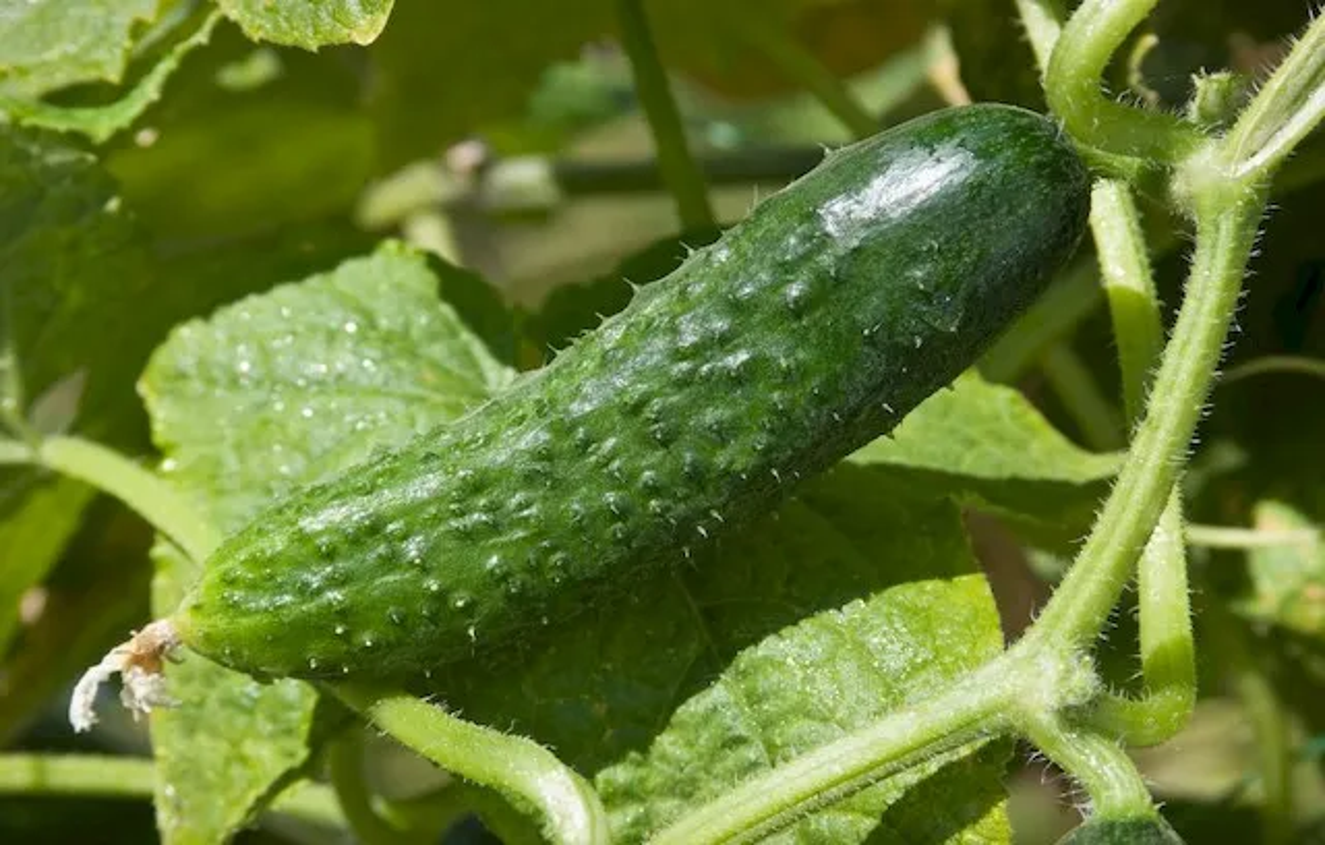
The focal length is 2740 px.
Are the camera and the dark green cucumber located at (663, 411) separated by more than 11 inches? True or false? True.
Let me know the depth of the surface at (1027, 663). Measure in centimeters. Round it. 35
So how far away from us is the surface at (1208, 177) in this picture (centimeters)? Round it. 36
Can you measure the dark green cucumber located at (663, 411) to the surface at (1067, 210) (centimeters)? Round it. 6
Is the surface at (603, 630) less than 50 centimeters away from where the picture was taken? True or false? True.
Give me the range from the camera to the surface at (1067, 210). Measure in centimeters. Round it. 36
